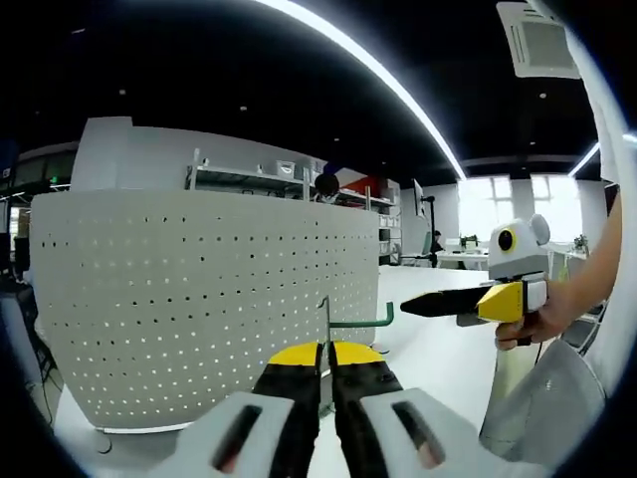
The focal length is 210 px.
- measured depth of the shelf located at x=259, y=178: 245.9 cm
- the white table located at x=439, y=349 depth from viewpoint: 46.3 cm
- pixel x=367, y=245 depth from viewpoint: 50.3 cm
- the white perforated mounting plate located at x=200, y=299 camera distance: 24.3 cm
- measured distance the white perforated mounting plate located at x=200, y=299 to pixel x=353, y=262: 32.5 cm
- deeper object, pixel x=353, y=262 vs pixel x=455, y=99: Pixel x=455, y=99
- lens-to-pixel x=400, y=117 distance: 265.4 cm
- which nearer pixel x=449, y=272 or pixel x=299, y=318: Pixel x=299, y=318
